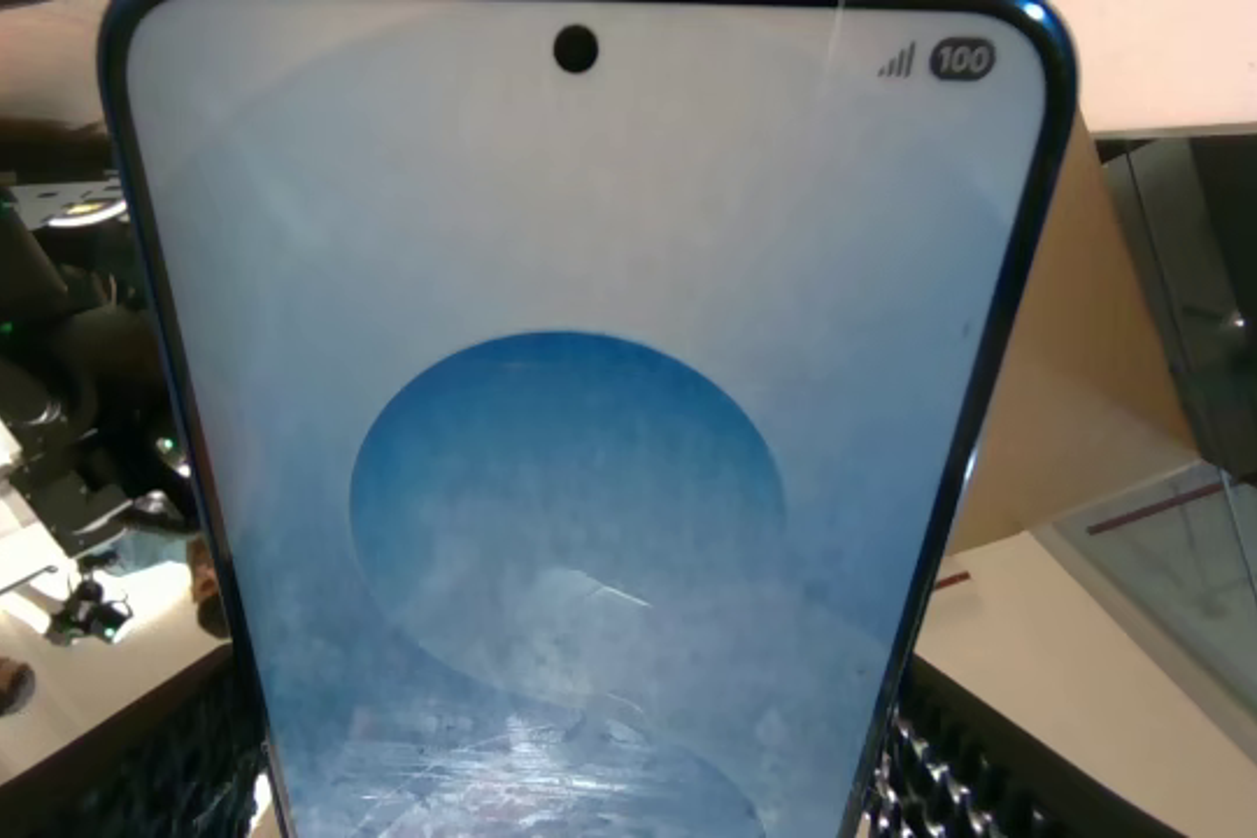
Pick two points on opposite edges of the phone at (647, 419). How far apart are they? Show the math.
Actual span ≈ 7.5 cm
Edges: (182, 419), (981, 419)
Apparent span = 981 − 182 = 799 px
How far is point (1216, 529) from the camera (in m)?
2.612
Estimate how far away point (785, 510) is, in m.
0.074
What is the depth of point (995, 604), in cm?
260.2
